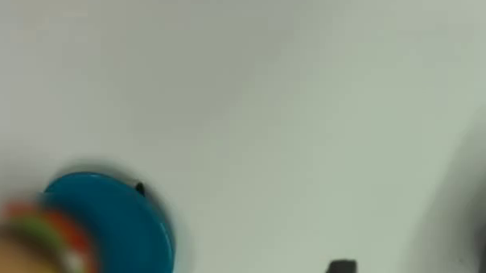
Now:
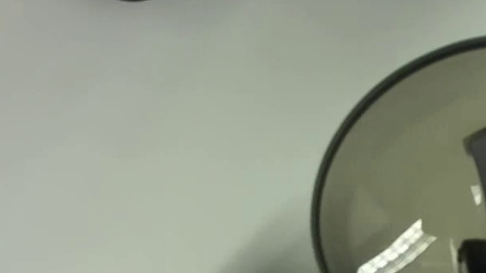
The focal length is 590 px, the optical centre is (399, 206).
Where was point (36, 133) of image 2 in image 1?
[215, 125]
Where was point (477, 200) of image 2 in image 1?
out of view
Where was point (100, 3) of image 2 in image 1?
out of view
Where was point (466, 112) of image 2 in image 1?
out of view
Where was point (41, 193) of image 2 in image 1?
[235, 189]
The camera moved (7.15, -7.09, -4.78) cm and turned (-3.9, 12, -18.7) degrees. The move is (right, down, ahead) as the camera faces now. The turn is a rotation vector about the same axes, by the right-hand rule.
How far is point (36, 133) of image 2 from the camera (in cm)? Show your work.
Same point in image 1: (215, 125)
Lens distortion: small
With the camera's turn undone = (215, 125) rotated by (3.9, -12, 18.7) degrees = (114, -7)
Parallax in y = -7 - 133 = -140 px
Pixels from centre = -7 - 206 = -213 px
Depth = (focal length * move down - pixels from centre * move ahead) / parallax = (590 * (-7.09) - (-213) * (-4.78)) / (-140) = (-4183.1 - 1018.14) / (-140) = -5201.24 / (-140) = 37.2 cm
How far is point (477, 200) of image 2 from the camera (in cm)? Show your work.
Same point in image 1: out of view, so can't triangulate
Estimated depth ~ 18.1 cm
